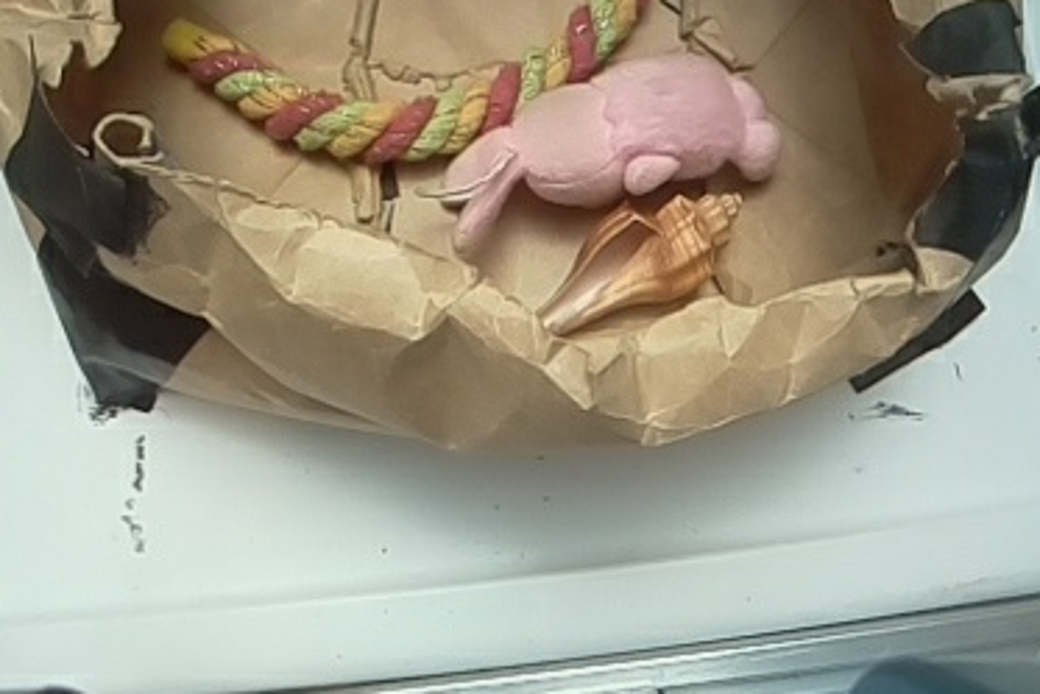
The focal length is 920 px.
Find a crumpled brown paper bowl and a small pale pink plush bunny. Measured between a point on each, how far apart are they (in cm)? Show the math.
Crumpled brown paper bowl: at (444, 369), depth ≈ 18.9 cm
Small pale pink plush bunny: at (623, 135), depth ≈ 25.8 cm
Offset in the image plane ≈ 8.6 cm
Depth offset = 25.8 - 18.9 = 6.9 cm
Straight-line distance = √(offset in the image plane² + depth offset²) = √(8.6² + 6.9²) = 11.0 cm
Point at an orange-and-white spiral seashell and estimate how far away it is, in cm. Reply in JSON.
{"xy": [648, 260], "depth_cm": 27.0}
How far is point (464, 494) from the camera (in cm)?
28.5
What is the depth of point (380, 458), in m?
0.29
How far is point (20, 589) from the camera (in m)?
0.28
